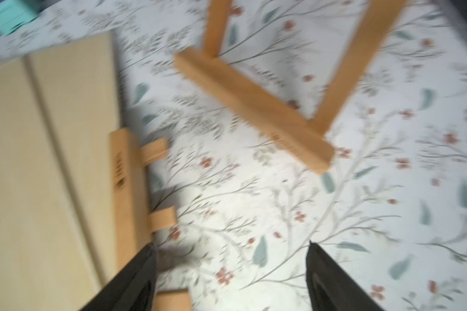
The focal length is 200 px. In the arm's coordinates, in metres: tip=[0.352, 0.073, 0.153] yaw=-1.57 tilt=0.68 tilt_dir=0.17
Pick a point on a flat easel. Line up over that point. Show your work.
Flat easel: pixel (128, 183)
Going straight down, the gripper lands at: (250, 214)
Offset right in the picture ≈ -0.119 m
Offset up in the picture ≈ 0.032 m
Picture right, in the arm's axes = (cos(yaw), sin(yaw)) = (cos(-1.57), sin(-1.57)) = (0.001, -1.000)
Picture up, in the arm's axes = (-sin(yaw), cos(yaw)) = (1.000, 0.001)
Move = offset right × picture right + offset up × picture up = -0.119 × (0.001, -1.000) + 0.032 × (1.000, 0.001) = (0.032, 0.119) m
New position = tip + move = (0.352, 0.073) + (0.032, 0.119) = (0.384, 0.192) m
Distance to move = √(0.032² + 0.119²) = 0.123 m
Lined up before the move (within 0.02 m)? 0.123 ≥ 0.02, so no
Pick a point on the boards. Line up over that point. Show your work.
Boards: pixel (24, 153)
Going straight down, the gripper lands at: (250, 214)
Offset right in the picture ≈ -0.252 m
Offset up in the picture ≈ 0.062 m
Picture right, in the arm's axes = (cos(yaw), sin(yaw)) = (cos(-1.57), sin(-1.57)) = (0.001, -1.000)
Picture up, in the arm's axes = (-sin(yaw), cos(yaw)) = (1.000, 0.001)
Move = offset right × picture right + offset up × picture up = -0.252 × (0.001, -1.000) + 0.062 × (1.000, 0.001) = (0.062, 0.252) m
New position = tip + move = (0.352, 0.073) + (0.062, 0.252) = (0.414, 0.325) m
Distance to move = √(0.062² + 0.252²) = 0.260 m
Lined up before the move (within 0.02 m)? 0.260 ≥ 0.02, so no
